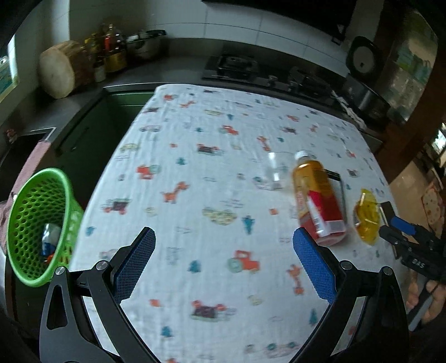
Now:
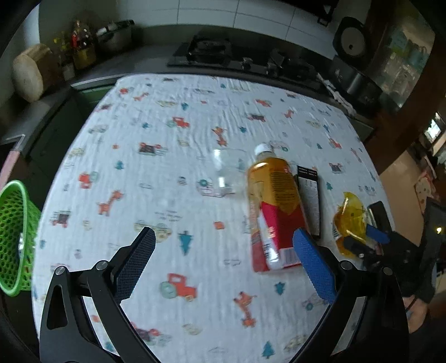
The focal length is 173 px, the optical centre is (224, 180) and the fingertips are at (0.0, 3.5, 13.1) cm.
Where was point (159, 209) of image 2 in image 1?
[224, 198]
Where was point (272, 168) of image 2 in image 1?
[313, 167]
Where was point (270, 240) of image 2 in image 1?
[318, 216]
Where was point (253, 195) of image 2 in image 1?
[300, 187]
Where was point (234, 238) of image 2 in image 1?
[285, 222]
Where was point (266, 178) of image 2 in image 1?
[310, 174]
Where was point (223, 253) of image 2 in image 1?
[278, 233]
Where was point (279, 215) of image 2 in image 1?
[322, 199]
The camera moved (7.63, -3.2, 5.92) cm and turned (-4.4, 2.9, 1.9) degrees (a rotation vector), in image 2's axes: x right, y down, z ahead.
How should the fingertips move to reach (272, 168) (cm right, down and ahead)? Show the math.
In image 1: (313, 167)
Lens distortion: too large to triangulate
Depth ≈ 20.9 cm
Right of the camera ≈ 6.0 cm
Down from the camera ≈ -1.4 cm
Offset = (right, down, depth) − fingertips = (6.0, -1.4, 20.9) − (0.0, 3.5, 13.1) = (6.0, -4.9, 7.8) cm
Would closing now pinch that exact spot? no
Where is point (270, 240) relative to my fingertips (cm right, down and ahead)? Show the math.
In image 1: (318, 216)
Lens distortion: large, but it has little effect on this depth
Corrected for the turn = (318, 216) rotated by (4.4, -2.9, -1.9) degrees = (307, 199)
Disparity in y = 199 − 240 = -41 px
Pixels from centre = 199 − 180 = 19 px
Depth = (focal length × move down − pixels from centre × move ahead) ÷ disparity = (173 × (-3.2) − 19 × 5.92) ÷ (-41) = (-553.6 − 112.48) ÷ (-41) = -666.08 ÷ (-41) = 16.2 cm
Right of the camera ≈ 4.6 cm
Down from the camera ≈ 6.0 cm
Offset = (right, down, depth) − fingertips = (4.6, 6.0, 16.2) − (0.0, 3.5, 13.1) = (4.6, 2.5, 3.1) cm
Would closing now pinch that exact spot? no
